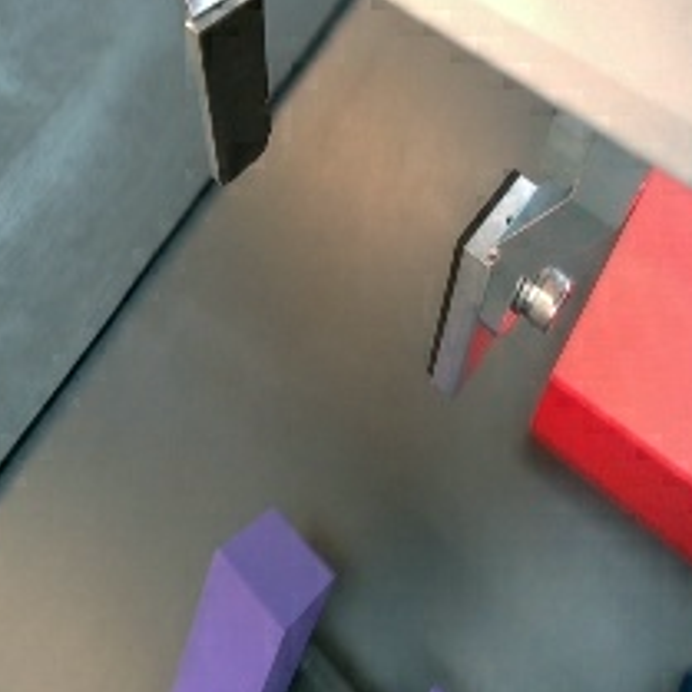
Query: Please verify whether the lens is less than 4 inches from point [48, 594]. Reply YES or NO.
Result: NO.
Query: Please verify whether the lens is less than 30 inches from point [511, 147]. Reply YES or NO.
Result: YES.
Query: Please verify whether the lens is less than 20 inches from point [28, 471]. Reply YES or NO.
Result: YES.
